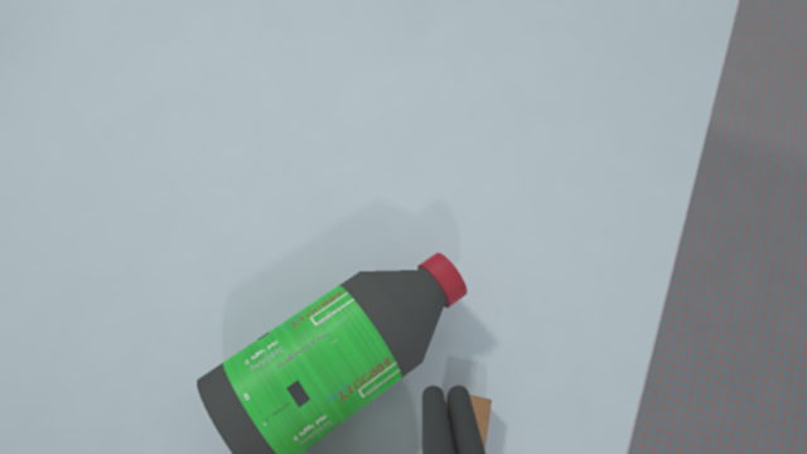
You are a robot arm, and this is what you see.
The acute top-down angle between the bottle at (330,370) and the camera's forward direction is 49°.
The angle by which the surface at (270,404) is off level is 14°.
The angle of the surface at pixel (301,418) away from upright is 48°.
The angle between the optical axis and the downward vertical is 25°.
